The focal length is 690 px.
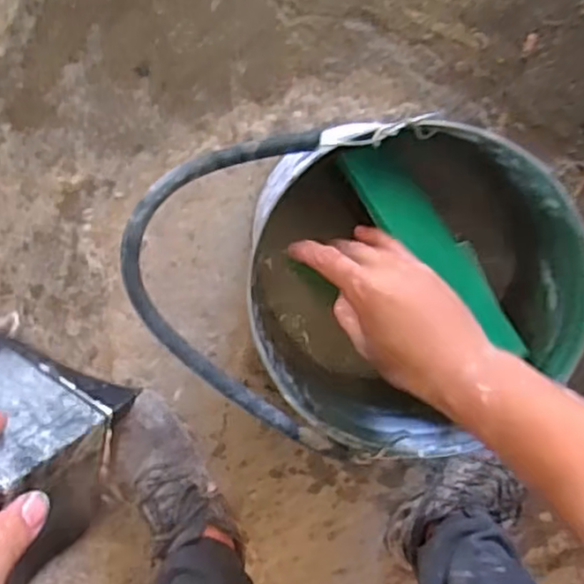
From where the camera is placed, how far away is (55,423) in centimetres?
38.6

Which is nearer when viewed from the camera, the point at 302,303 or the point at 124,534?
the point at 302,303

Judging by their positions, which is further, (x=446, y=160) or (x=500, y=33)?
(x=500, y=33)

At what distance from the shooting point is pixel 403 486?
0.987 meters

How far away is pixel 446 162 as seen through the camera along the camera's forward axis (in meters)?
0.749

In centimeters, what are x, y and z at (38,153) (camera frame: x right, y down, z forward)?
(-32.2, -17.5, 84.4)

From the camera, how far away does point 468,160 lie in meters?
0.739

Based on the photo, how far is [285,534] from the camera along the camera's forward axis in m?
0.995

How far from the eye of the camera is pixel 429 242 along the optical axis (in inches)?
24.66

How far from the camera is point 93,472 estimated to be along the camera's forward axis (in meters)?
0.415

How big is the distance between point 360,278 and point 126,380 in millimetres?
527

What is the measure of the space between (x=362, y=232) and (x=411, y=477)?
52.3 cm

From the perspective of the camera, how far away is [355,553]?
39.84 inches

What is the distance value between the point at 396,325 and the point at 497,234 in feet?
0.979

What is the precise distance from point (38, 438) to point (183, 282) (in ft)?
1.716

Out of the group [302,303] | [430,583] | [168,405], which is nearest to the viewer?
[302,303]

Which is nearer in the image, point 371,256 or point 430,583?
point 371,256

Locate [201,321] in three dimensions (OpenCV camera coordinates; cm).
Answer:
(-11.9, 3.8, 90.5)

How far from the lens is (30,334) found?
2.953 ft

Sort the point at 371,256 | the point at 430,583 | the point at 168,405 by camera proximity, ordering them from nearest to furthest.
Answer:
1. the point at 371,256
2. the point at 430,583
3. the point at 168,405

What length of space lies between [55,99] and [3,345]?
1.638 ft

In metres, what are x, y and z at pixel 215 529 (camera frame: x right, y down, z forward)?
(-0.093, 0.283, 0.851)

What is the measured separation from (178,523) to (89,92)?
1.780ft
